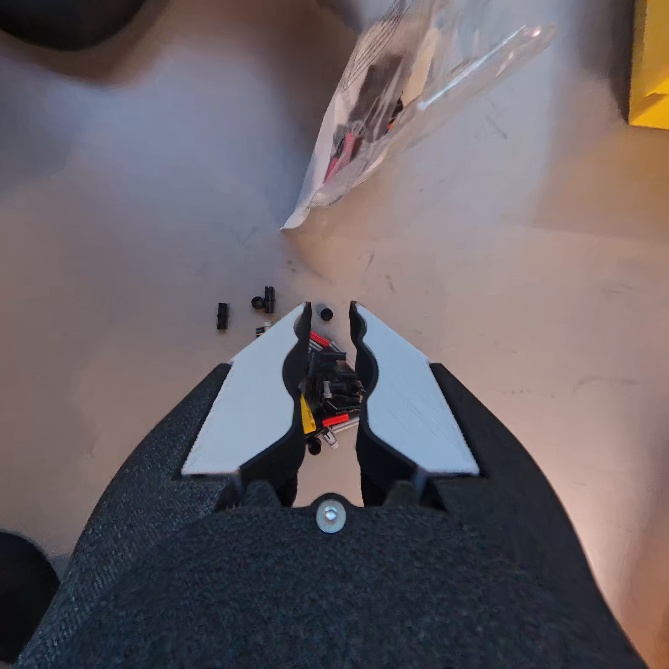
range to the spot at (474, 228) (centimeters):
17.8
dist the spot at (25, 38) to the spot at (601, 361) (centimeters):
40.5
larger camera distance the spot at (236, 455) or the spot at (299, 352):
spot at (299, 352)
Distance (the spot at (299, 352), the spot at (474, 228)) (centimeters):
14.7
the spot at (133, 230) distance from lens (centimeters):
17.2
